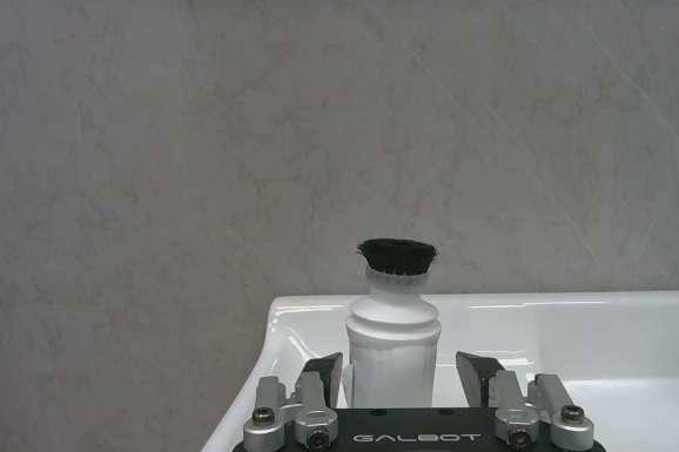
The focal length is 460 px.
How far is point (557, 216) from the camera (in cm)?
37.7
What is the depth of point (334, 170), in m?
0.37
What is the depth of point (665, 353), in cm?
37.1
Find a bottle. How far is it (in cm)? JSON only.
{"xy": [392, 325], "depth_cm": 17.9}
